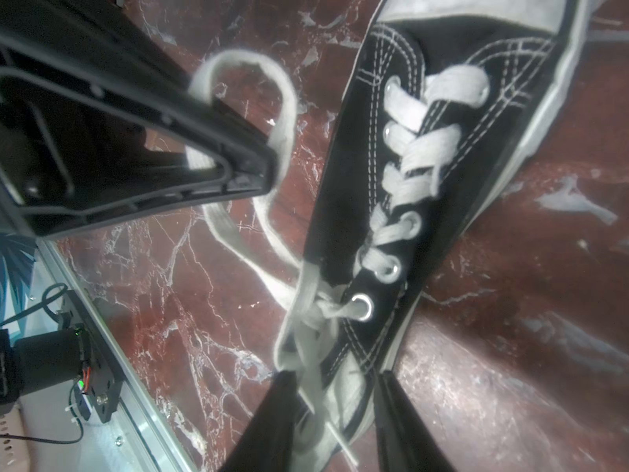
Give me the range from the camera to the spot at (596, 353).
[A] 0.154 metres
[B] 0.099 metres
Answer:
[B]
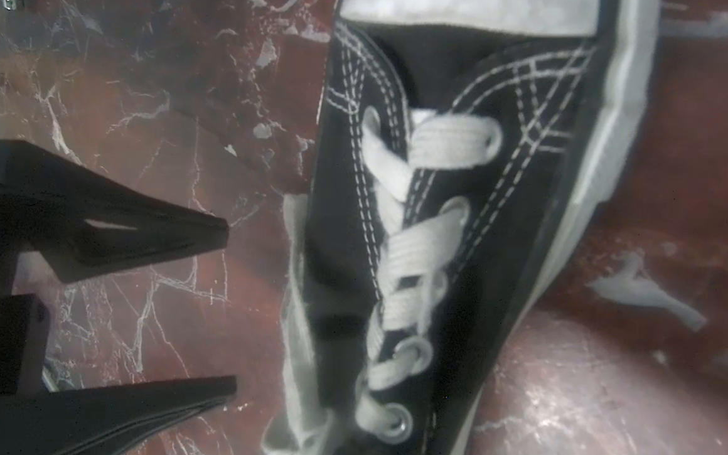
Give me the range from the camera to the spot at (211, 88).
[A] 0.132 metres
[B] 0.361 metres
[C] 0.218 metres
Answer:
[C]
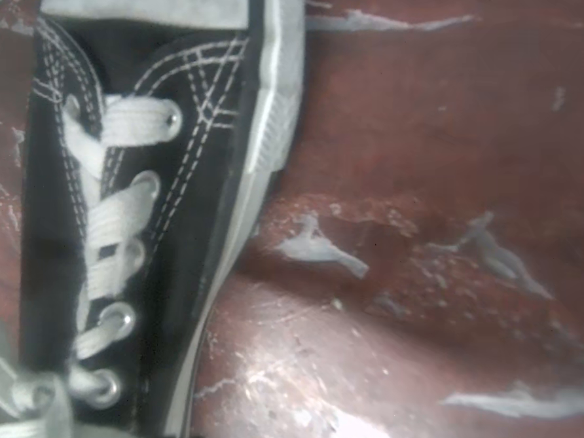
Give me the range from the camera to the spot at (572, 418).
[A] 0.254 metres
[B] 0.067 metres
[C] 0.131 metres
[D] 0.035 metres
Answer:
[C]
